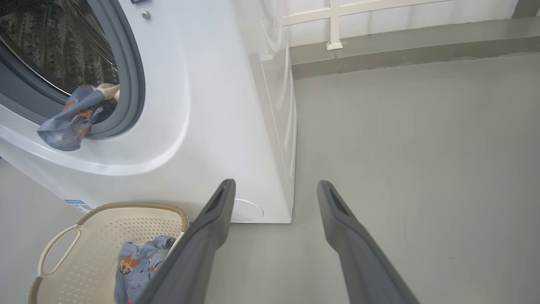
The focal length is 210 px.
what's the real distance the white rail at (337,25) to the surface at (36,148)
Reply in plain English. In the real scene, the white rail at (337,25) and the surface at (36,148) are separated by 102.5 centimetres, point to point.
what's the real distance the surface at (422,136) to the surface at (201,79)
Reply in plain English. In the real scene, the surface at (422,136) and the surface at (201,79) are separated by 60.5 centimetres, point to point.
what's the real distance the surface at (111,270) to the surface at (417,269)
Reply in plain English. In the real scene, the surface at (111,270) and the surface at (417,269) are separated by 63.7 centimetres, point to point.
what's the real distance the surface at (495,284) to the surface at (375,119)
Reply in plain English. In the real scene, the surface at (495,284) and the surface at (375,119) are separated by 46.6 centimetres, point to point.
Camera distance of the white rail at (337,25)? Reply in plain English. The z-distance from the camera to the white rail at (337,25) is 87.3 centimetres.
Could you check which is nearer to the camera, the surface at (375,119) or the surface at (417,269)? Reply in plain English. The surface at (375,119) and the surface at (417,269) differ in depth, and the closer of them is the surface at (417,269).
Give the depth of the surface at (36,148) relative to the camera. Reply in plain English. The camera is separated from the surface at (36,148) by 36.8 centimetres.
